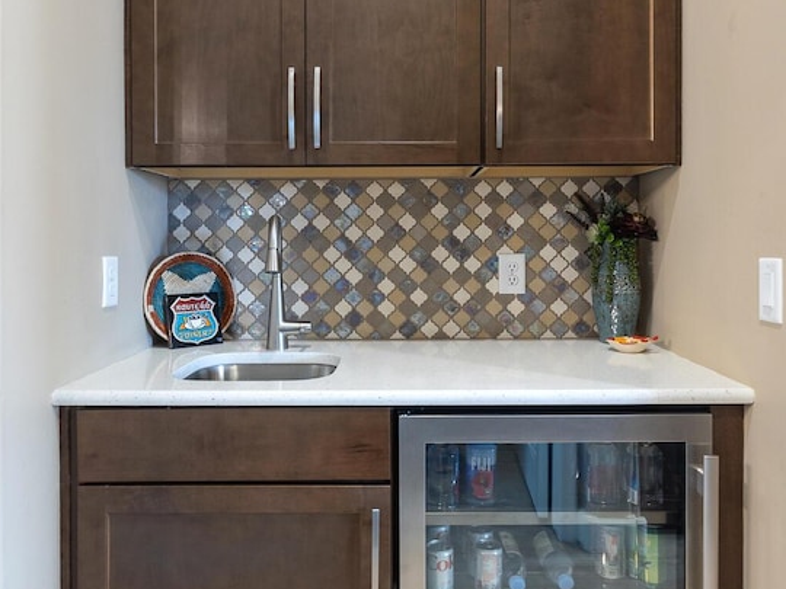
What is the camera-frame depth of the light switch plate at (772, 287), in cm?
153.0
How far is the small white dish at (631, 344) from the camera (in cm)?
213.5
